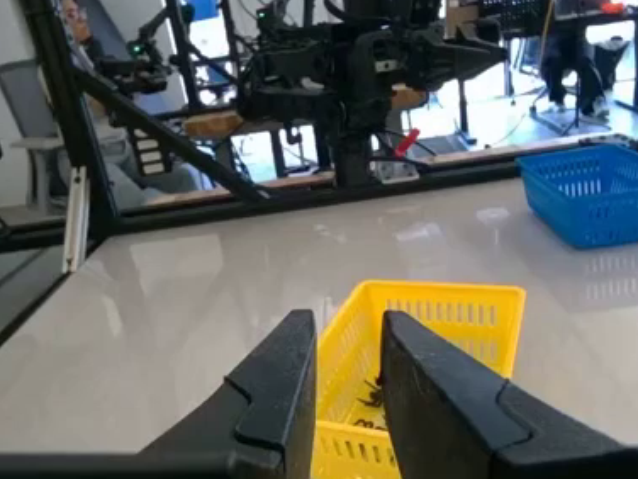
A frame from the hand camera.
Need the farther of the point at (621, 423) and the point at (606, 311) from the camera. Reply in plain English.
Out of the point at (621, 423) and the point at (606, 311), the one further from the camera is the point at (606, 311).
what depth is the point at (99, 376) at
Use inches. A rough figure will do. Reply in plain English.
The point at (99, 376) lies at roughly 19 inches from the camera.
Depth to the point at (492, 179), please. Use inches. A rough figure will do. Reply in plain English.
The point at (492, 179) appears at a camera distance of 31 inches.
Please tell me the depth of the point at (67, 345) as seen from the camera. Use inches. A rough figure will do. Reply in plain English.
The point at (67, 345) is at a depth of 21 inches.
